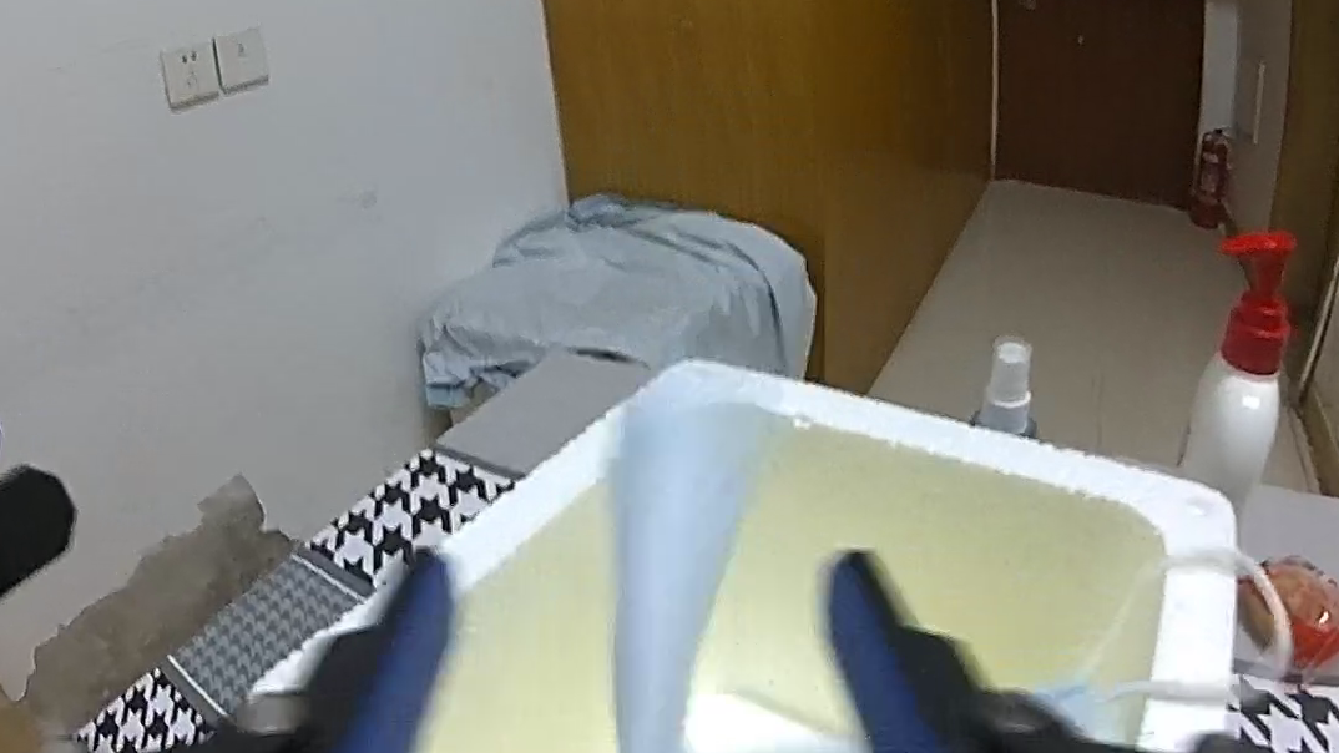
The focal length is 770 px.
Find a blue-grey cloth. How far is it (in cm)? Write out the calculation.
Position in the image: (625, 279)
Edges: (425, 313), (809, 275)
Apparent size = √((809 - 425)² + (313 - 275)²) = 386 px
Physical size ≈ 69.8 cm
Distance from the camera = focal length × physical size / apparent size = 770 × 69.8 / 386 = 139.2 cm
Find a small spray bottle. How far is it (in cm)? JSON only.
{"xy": [1005, 379], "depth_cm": 30.4}
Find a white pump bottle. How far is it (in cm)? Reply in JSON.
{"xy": [1242, 392], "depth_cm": 22.4}
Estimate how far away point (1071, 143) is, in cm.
312.2
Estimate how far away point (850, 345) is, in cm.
167.9
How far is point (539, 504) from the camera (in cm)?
19.2
